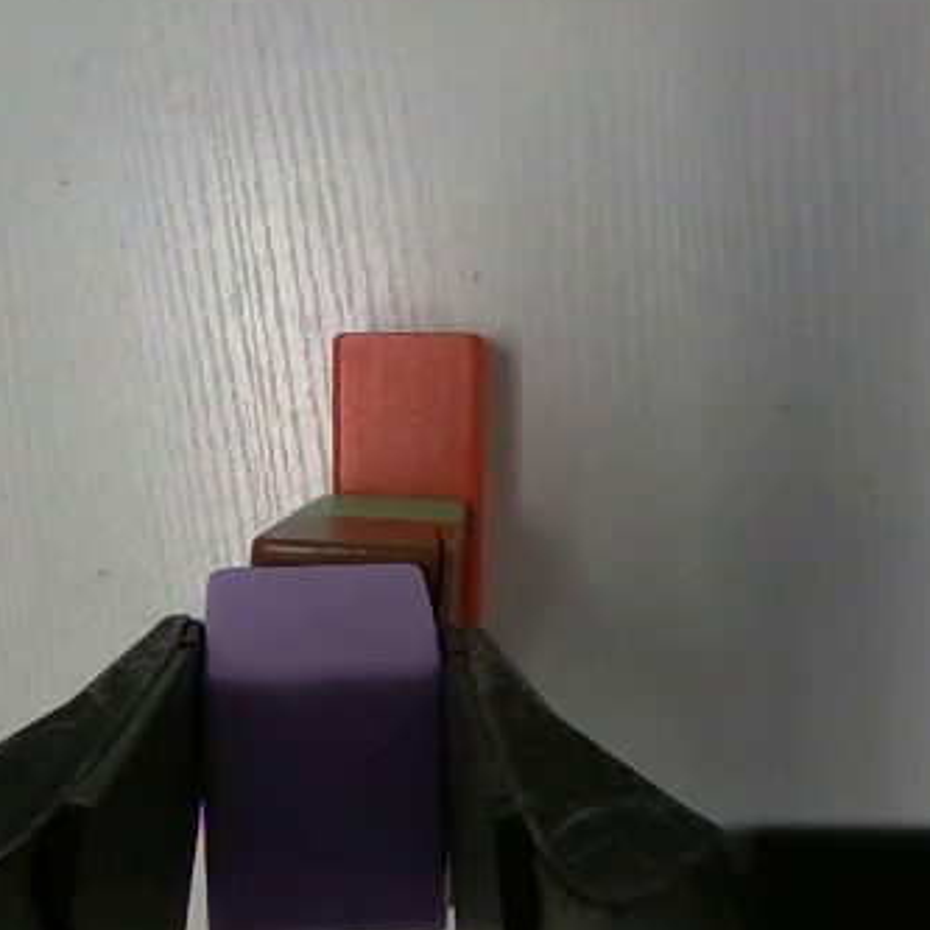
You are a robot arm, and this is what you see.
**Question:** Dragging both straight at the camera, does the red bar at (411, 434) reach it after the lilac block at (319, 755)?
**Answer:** yes

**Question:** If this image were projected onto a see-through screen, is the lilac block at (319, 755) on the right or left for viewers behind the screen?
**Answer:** right

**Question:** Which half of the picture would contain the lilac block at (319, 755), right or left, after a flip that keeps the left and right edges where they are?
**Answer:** left

